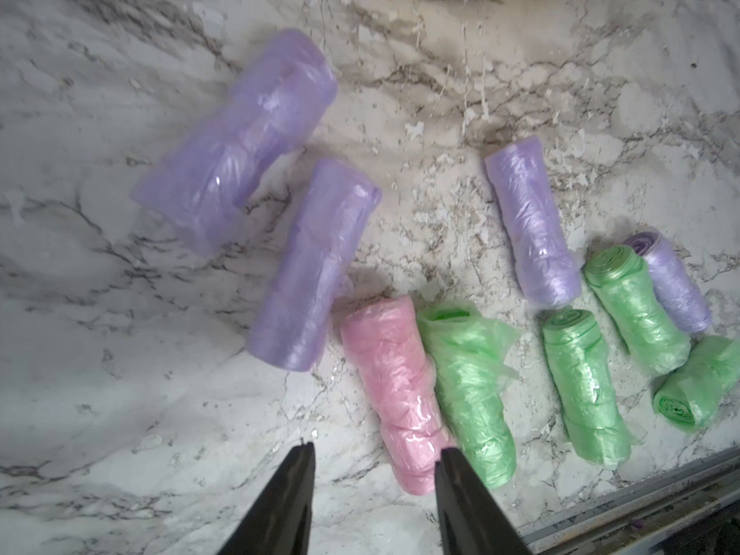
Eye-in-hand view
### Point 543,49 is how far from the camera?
approximately 0.248 metres

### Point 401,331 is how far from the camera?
approximately 0.165 metres

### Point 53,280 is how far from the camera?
approximately 0.138 metres

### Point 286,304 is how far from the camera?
approximately 0.144 metres

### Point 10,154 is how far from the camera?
approximately 0.134 metres

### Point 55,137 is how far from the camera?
approximately 0.139 metres

